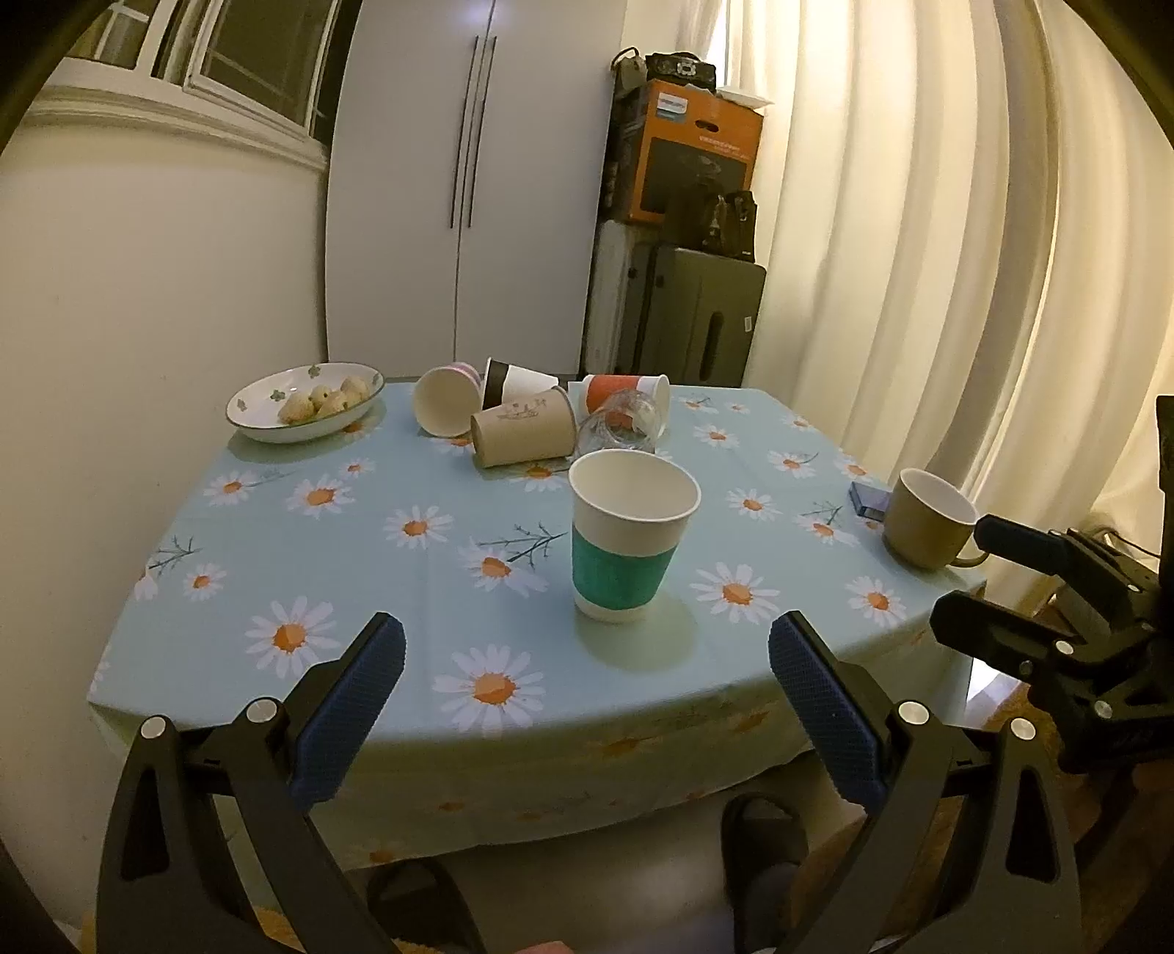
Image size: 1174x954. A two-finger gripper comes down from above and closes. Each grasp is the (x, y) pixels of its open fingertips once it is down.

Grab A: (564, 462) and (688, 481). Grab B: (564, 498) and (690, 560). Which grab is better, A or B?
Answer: B

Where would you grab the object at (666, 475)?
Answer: [[553, 506], [701, 537]]

